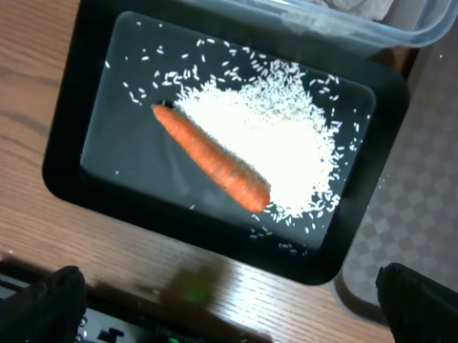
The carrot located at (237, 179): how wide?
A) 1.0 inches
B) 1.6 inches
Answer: A)
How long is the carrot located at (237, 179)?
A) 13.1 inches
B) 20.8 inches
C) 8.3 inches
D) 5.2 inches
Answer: D)
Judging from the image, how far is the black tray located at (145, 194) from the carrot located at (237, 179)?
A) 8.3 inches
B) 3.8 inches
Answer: B)
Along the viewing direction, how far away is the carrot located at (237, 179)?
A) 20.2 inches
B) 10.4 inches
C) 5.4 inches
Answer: B)
